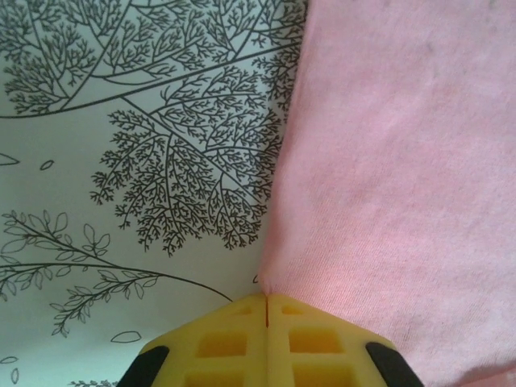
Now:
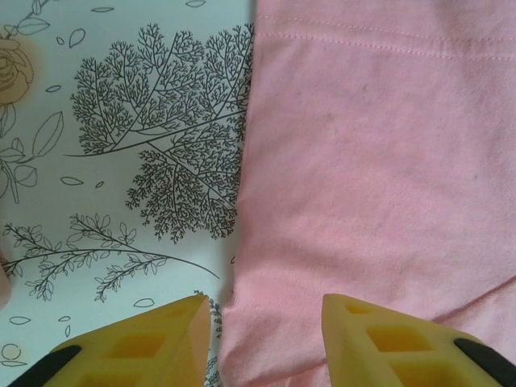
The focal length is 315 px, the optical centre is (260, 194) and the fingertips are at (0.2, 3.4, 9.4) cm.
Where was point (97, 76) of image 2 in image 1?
out of view
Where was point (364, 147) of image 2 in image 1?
[473, 102]
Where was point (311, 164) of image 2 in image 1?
[393, 123]
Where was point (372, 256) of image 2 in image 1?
[456, 267]
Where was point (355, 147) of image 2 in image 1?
[460, 102]
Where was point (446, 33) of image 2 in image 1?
out of view
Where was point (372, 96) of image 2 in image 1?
[502, 17]
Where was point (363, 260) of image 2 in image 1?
[442, 272]
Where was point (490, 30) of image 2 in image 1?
out of view
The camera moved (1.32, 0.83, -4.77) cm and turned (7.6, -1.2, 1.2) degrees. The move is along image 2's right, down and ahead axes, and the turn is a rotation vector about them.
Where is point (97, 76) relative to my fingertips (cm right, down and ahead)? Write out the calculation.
Same point in image 1: out of view, so can't triangulate
Depth by eye ≈ 12.6 cm
Right of the camera = (x − centre x) × depth ÷ focal length = (97 − 260) × 12.6 ÷ 315 = -6.5 cm
Down from the camera = (y − centre y) × depth ÷ focal length = (76 − 194) × 12.6 ÷ 315 = -4.7 cm
From the fingertips = (right, down, depth) − fingertips = (-6.5, -4.7, 12.6) − (0.2, 3.4, 9.4) = (-6.7, -8.1, 3.2) cm
Between the fingers? no
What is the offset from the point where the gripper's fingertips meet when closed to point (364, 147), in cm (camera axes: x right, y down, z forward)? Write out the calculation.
Same point in image 1: (473, 102)
Lens distortion: small
Without the rotation = (473, 102) rotated by (-7.6, 1.2, -1.2) degrees = (475, 141)
Shift in x = 475 − 364 = 111 px
Pixels from centre = 475 − 260 = 215 px
Depth = (focal length × move right − pixels from centre × move ahead) ÷ shift = (315 × 1.32 − 215 × (-4.77)) ÷ 111 = (415.8 − (-1025.55)) ÷ 111 = 1441.35 ÷ 111 = 13.0 cm
Right of the camera = (x − centre x) × depth ÷ focal length = (364 − 260) × 13.0 ÷ 315 = 4.3 cm
Down from the camera = (y − centre y) × depth ÷ focal length = (147 − 194) × 13.0 ÷ 315 = -1.9 cm
From the fingertips = (right, down, depth) − fingertips = (4.3, -1.9, 13.0) − (0.2, 3.4, 9.4) = (4.1, -5.3, 3.6) cm
Between the fingers? no
